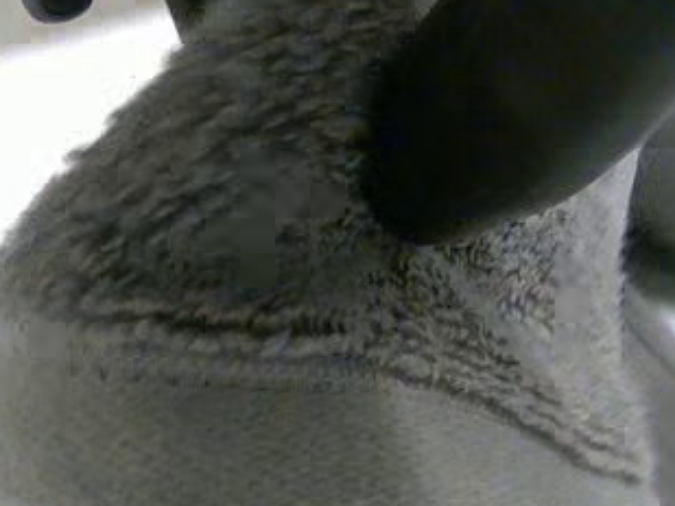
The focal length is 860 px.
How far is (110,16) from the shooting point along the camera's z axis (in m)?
0.699

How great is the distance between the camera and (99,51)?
2.134 ft

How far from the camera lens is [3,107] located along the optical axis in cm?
57.1

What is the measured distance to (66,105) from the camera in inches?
22.07
